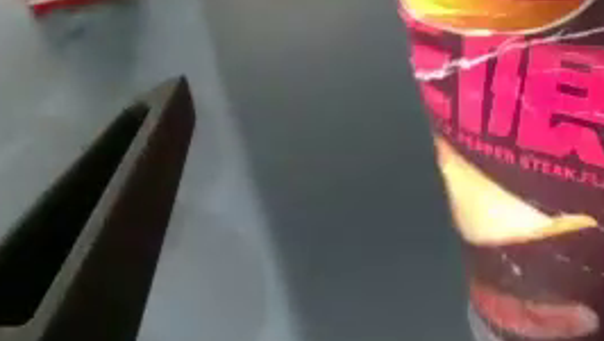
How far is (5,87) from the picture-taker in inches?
13.20

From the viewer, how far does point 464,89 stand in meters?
0.10

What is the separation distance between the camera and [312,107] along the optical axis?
0.30 metres

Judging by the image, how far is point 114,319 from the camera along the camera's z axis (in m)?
0.10

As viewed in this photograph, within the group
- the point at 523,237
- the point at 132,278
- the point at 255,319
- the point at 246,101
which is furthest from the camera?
the point at 246,101

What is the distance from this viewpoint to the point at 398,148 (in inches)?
11.13

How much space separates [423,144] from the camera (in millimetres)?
281

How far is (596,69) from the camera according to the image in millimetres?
90

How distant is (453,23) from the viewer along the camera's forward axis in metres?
0.10

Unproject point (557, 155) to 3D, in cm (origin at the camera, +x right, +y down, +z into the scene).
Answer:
(3.8, -0.2, 10.7)

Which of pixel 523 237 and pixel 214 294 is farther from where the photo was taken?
pixel 214 294

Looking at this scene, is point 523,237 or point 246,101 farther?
point 246,101

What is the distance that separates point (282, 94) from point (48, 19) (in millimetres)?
118

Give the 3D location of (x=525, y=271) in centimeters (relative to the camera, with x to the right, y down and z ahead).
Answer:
(4.3, 2.0, 14.0)

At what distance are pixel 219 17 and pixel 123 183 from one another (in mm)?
244

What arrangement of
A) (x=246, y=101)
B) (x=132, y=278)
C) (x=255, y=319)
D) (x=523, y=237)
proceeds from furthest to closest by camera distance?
(x=246, y=101), (x=255, y=319), (x=523, y=237), (x=132, y=278)

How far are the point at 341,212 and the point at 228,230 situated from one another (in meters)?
0.04

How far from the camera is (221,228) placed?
0.28m

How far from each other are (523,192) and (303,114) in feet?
0.62

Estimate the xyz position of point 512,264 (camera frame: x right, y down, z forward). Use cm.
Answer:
(4.0, 1.8, 14.0)

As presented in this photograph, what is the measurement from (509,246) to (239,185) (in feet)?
0.55

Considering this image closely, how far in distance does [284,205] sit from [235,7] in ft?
0.34

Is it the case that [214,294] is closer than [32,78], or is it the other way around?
[214,294]
